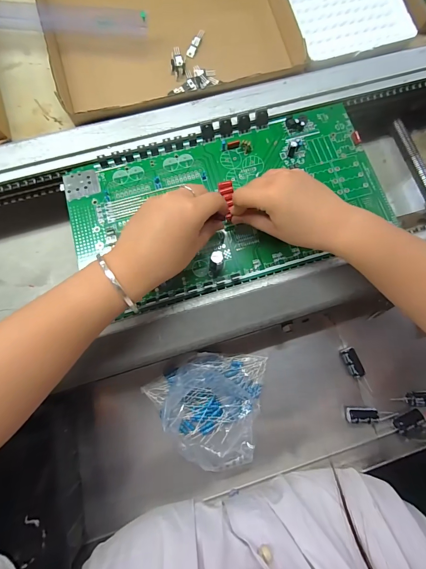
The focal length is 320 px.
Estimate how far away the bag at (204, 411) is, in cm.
34.3
